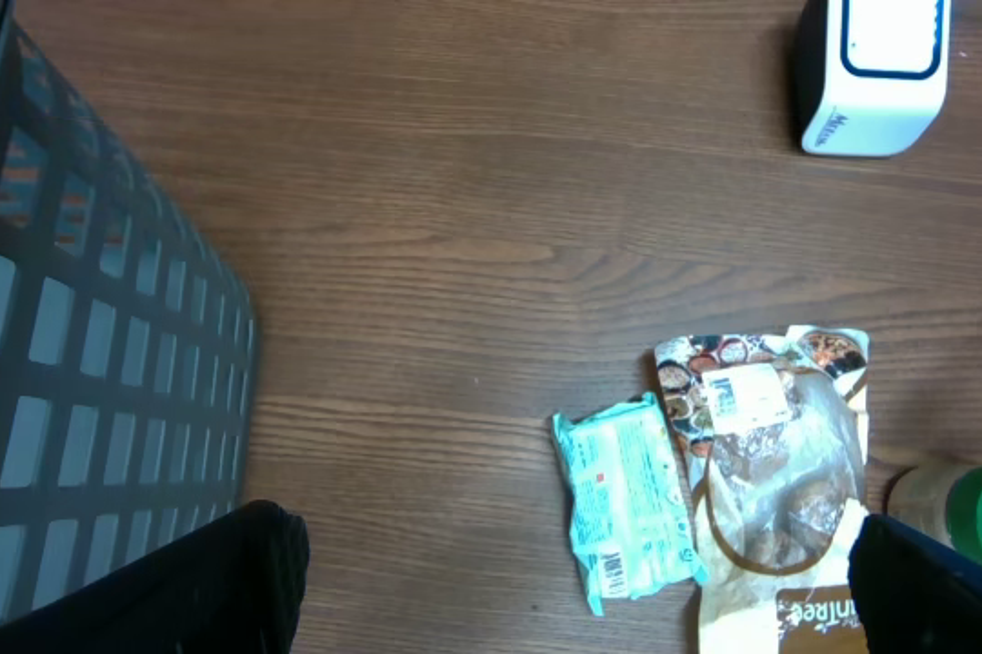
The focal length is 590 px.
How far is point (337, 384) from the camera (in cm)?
39.1
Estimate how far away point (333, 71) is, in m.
0.446
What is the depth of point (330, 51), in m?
0.450
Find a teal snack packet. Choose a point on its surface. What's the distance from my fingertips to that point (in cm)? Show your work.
Where the fingertips would meet: pixel (566, 538), depth ≈ 9.5 cm
Teal snack packet: pixel (631, 542), depth ≈ 36.0 cm
Ahead = object depth - fingertip depth = 36.0 - 9.5 = 26.5 cm
Right of the fingertips ≈ 3.7 cm
Down from the fingertips ≈ 9.6 cm
Straight-line distance = sqrt(ahead^2 + right^2 + down^2) = sqrt(26.5^2 + 3.7^2 + 9.6^2) = 28.4 cm
